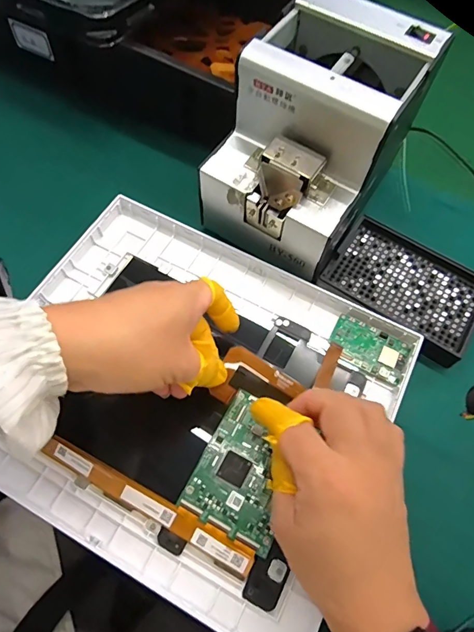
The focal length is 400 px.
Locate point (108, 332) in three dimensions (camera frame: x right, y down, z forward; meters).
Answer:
(-0.065, 0.008, 0.205)

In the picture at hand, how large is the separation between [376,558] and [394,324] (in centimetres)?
18.3

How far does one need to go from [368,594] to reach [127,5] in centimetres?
49.8

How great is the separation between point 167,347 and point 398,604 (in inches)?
7.42

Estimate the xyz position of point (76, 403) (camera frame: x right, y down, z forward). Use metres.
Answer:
(-0.150, 0.082, 0.377)

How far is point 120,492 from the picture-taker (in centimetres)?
28.0

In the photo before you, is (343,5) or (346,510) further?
(343,5)

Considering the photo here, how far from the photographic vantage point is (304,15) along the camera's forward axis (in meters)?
0.334

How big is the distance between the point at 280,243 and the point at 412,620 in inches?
10.57

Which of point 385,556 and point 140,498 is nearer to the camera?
point 385,556

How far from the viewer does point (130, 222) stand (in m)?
0.389

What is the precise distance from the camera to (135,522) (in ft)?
0.908

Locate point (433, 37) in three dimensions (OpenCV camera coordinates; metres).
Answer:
(0.149, -0.211, 0.310)

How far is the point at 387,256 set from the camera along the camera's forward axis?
1.261ft

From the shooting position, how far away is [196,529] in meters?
0.271

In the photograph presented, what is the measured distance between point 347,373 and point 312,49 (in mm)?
279

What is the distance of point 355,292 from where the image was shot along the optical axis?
365 mm

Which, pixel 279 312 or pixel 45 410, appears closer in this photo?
pixel 45 410

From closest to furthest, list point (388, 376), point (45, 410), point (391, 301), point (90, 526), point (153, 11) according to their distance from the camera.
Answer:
point (45, 410), point (90, 526), point (388, 376), point (391, 301), point (153, 11)

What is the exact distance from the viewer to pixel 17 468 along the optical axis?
11.54 inches

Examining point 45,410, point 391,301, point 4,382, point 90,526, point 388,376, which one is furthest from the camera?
point 391,301

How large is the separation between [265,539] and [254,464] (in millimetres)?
48

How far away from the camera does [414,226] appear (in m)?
0.412
